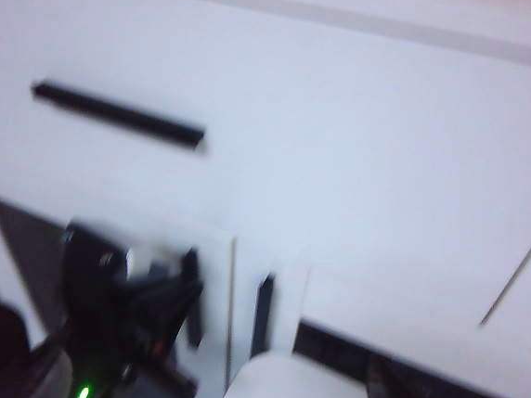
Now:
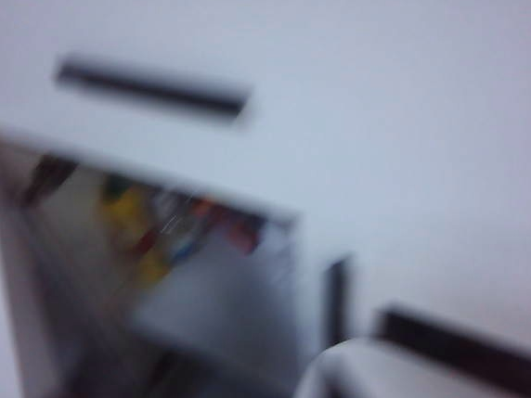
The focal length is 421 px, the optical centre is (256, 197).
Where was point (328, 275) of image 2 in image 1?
[259, 289]
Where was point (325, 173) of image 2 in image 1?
[261, 202]
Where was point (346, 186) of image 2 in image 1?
[278, 214]
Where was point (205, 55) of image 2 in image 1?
[171, 96]
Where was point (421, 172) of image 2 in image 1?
[335, 208]
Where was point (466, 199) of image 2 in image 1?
[367, 233]
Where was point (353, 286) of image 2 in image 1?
[278, 302]
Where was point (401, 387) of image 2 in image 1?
[312, 392]
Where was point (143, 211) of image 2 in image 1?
hidden
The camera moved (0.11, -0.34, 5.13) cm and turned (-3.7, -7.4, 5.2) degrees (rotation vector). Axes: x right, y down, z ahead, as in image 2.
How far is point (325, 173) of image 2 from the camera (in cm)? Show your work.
Match in image 1: (261, 202)
Lens distortion: small
Without the rotation = (261, 202) rotated by (3.7, 7.4, -5.2) degrees = (315, 172)
Shift in x = 315 - 325 = -10 px
Pixels from centre = 315 - 256 = 59 px
Depth = (focal length * move right - pixels from centre * move ahead) / shift = (421 * 0.11 - 59 * 5.13) / (-10) = (46.31 - 302.67) / (-10) = -256.36 / (-10) = 25.6 cm
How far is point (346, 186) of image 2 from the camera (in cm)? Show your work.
Match in image 1: (278, 214)
Lens distortion: small
Without the rotation = (278, 214) rotated by (3.7, 7.4, -5.2) degrees = (333, 182)
Shift in x = 333 - 346 = -13 px
Pixels from centre = 333 - 256 = 77 px
Depth = (focal length * move right - pixels from centre * move ahead) / shift = (421 * 0.11 - 77 * 5.13) / (-13) = (46.31 - 395.01) / (-13) = -348.7 / (-13) = 26.8 cm
